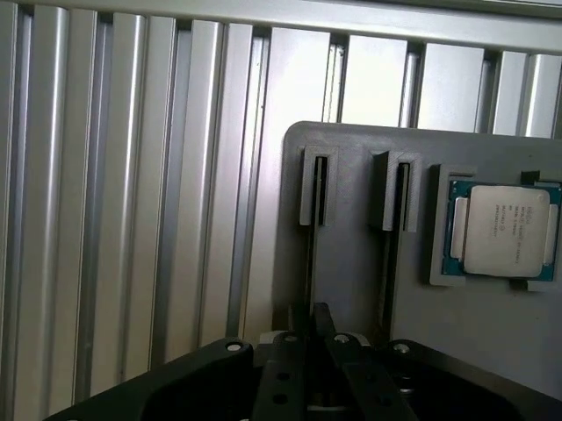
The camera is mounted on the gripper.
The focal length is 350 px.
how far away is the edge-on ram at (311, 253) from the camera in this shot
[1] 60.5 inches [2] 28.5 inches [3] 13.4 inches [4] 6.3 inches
[4] 6.3 inches
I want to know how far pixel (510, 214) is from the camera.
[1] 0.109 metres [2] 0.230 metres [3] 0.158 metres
[3] 0.158 metres
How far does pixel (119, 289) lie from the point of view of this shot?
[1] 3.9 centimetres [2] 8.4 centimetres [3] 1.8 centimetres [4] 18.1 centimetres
[4] 18.1 centimetres
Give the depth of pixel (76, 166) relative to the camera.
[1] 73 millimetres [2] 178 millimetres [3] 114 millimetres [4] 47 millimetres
[2] 178 millimetres
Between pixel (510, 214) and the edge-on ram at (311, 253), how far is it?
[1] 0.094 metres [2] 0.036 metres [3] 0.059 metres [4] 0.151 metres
[1] 0.094 metres
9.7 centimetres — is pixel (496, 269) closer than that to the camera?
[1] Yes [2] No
[2] No
